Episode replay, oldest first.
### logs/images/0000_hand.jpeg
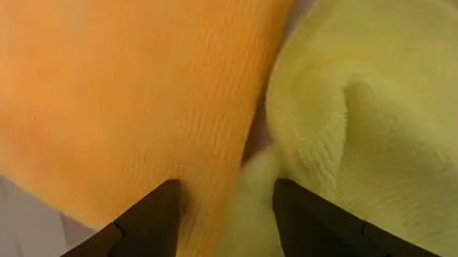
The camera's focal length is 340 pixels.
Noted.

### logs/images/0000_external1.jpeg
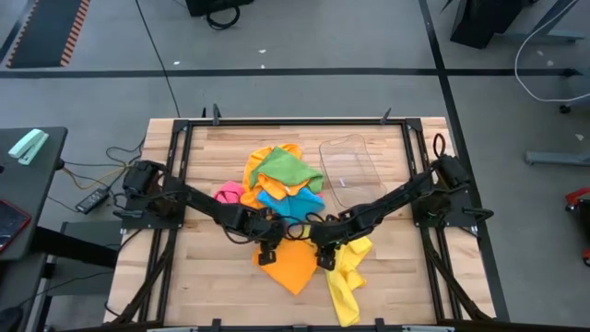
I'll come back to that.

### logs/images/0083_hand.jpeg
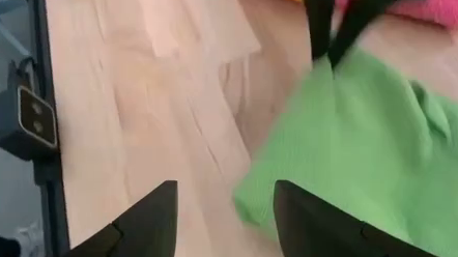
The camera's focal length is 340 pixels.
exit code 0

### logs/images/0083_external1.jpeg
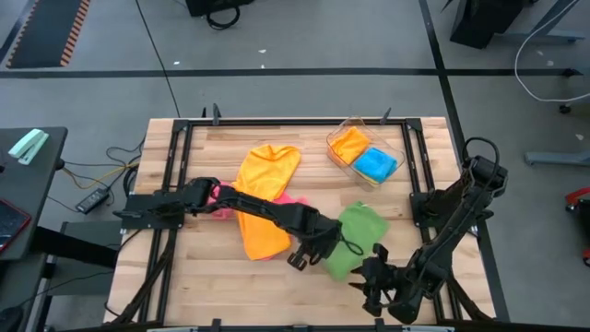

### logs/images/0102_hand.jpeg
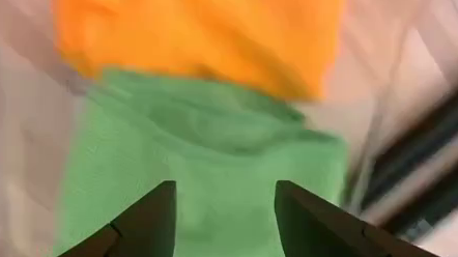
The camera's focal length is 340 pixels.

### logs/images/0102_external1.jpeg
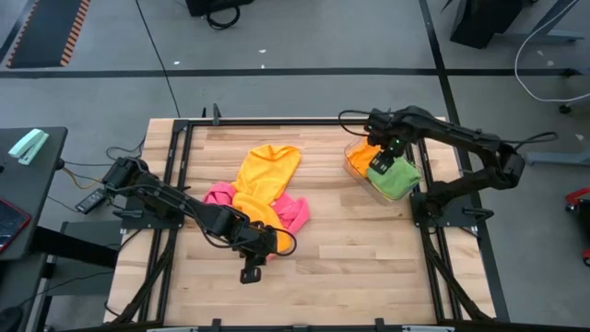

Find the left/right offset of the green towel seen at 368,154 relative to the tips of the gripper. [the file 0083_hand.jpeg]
0.107m right
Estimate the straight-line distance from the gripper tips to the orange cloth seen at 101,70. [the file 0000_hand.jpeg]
0.070m
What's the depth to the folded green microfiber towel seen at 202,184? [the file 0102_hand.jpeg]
0.238m
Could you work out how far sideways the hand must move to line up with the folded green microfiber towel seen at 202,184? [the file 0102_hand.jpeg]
0.009m left
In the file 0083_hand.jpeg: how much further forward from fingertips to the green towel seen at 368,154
0.118m
